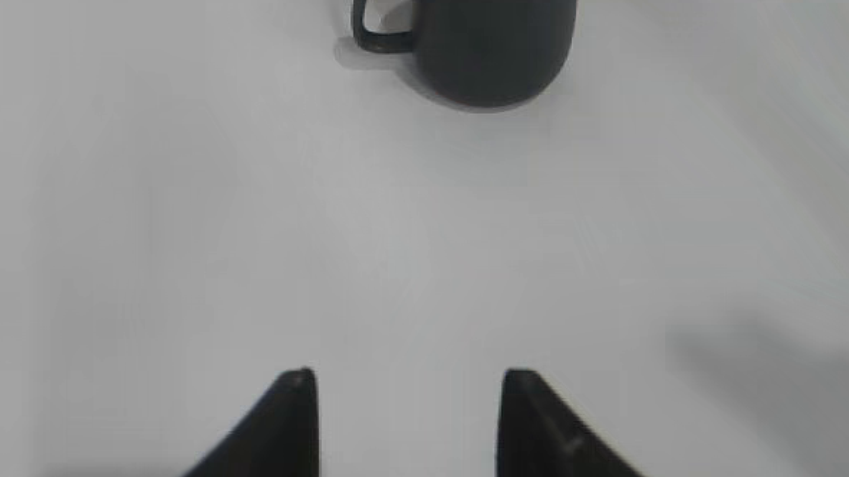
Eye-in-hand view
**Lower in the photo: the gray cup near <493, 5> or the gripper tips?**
The gripper tips.

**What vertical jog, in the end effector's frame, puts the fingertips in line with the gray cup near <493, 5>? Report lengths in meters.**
0.055 m up.

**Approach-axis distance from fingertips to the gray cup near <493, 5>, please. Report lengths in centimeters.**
About 25.9 cm.

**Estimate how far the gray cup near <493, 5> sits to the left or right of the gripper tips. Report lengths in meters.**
0.046 m right.

